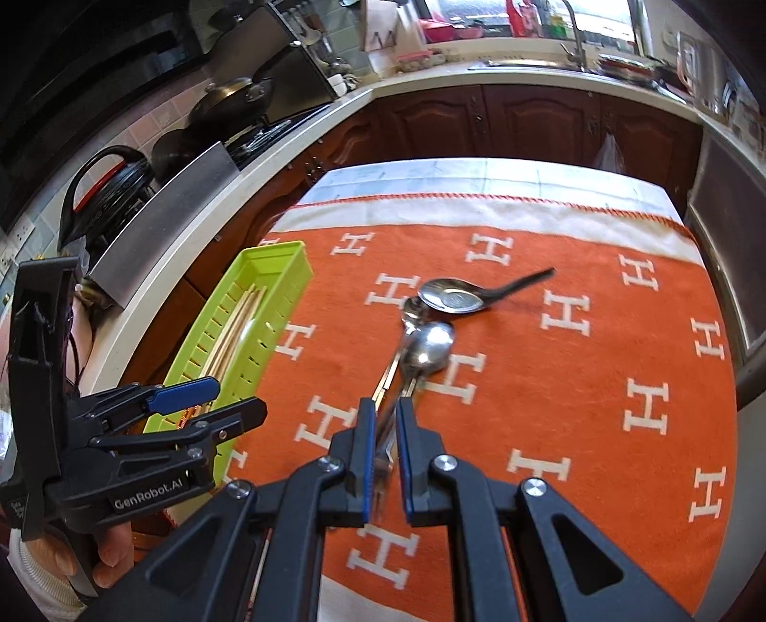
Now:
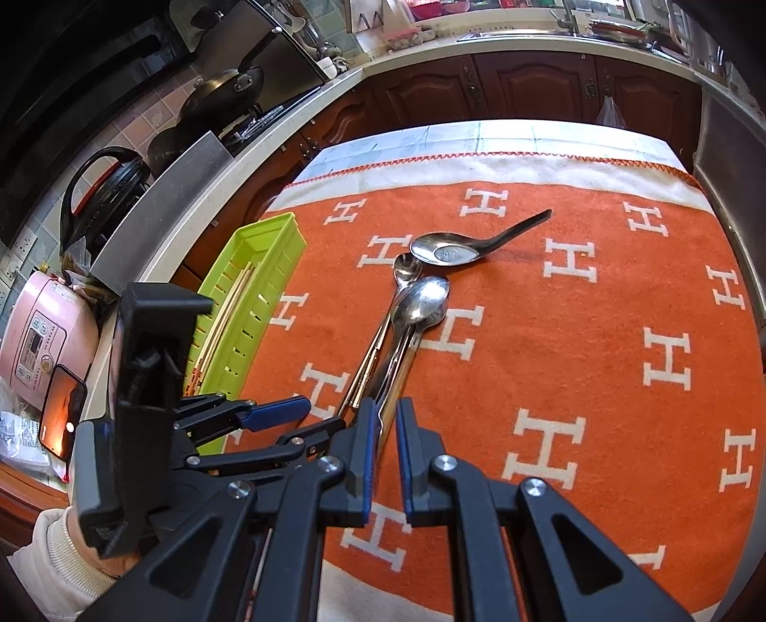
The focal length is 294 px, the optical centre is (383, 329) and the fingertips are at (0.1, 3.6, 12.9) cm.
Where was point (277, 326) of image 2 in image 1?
[283, 355]
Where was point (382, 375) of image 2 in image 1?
[390, 414]
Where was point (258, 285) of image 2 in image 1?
[266, 313]
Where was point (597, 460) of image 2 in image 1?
[578, 494]
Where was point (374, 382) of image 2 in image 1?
[382, 420]
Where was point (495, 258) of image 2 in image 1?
[498, 308]
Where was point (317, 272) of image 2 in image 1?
[324, 304]
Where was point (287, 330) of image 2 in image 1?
[294, 360]
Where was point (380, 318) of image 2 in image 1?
[387, 358]
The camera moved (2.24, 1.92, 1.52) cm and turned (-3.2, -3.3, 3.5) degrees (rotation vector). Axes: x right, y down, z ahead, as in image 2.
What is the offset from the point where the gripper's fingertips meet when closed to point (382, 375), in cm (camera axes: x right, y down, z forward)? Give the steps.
Match in image 1: (390, 414)
Lens distortion: small
Corrected for the turn = (390, 414) rotated by (3.2, 3.3, -3.5) degrees = (411, 396)
Shift in x = 411 − 382 = 29 px
Pixels from centre = 411 − 383 = 28 px
Depth = (focal length × move right − pixels from centre × move ahead) / shift = (294 × 2.24 − 28 × 1.52) / 29 = (658.56 − 42.56) / 29 = 616 / 29 = 21.2 cm
Right of the camera = (x − centre x) × depth / focal length = (382 − 383) × 21.2 / 294 = -0.1 cm
Down from the camera = (y − centre y) × depth / focal length = (375 − 329) × 21.2 / 294 = 3.3 cm
From the fingertips = (right, down, depth) − fingertips = (-0.1, 3.3, 21.2) − (0.1, 3.6, 12.9) = (-0.2, -0.3, 8.3) cm
Between the fingers? no
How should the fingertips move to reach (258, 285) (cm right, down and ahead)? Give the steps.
Match in image 1: (266, 313)
Lens distortion: too large to triangulate
Depth ≈ 27.6 cm
Right of the camera ≈ -12.7 cm
Down from the camera ≈ -4.5 cm
From the fingertips = (right, down, depth) − fingertips = (-12.7, -4.5, 27.6) − (0.1, 3.6, 12.9) = (-12.8, -8.1, 14.7) cm
Between the fingers? no
